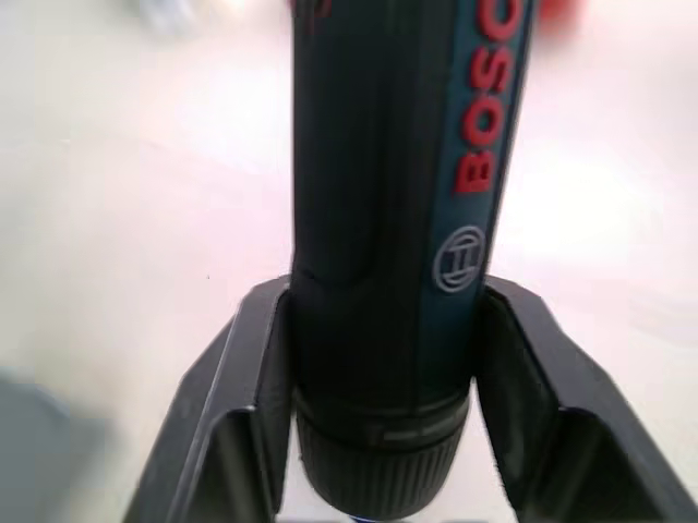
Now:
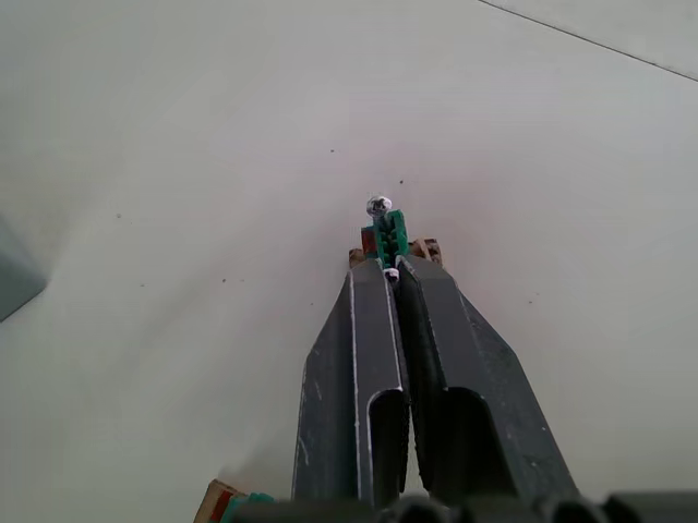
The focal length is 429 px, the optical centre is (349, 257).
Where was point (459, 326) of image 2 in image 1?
on the gripper
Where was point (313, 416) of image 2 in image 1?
on the gripper
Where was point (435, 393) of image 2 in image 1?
on the gripper
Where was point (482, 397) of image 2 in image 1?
on the gripper
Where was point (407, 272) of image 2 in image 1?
on the gripper
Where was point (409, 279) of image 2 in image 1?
on the gripper
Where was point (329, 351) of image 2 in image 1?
on the gripper
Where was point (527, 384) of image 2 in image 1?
on the gripper
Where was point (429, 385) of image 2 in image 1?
on the gripper
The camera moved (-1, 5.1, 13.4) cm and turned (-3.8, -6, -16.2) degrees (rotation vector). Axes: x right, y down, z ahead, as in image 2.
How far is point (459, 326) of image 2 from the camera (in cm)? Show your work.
In image 1: it moves with the camera, so can't triangulate
Depth ≈ 6.8 cm
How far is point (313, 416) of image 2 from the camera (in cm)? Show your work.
In image 1: it moves with the camera, so can't triangulate
Depth ≈ 6.0 cm
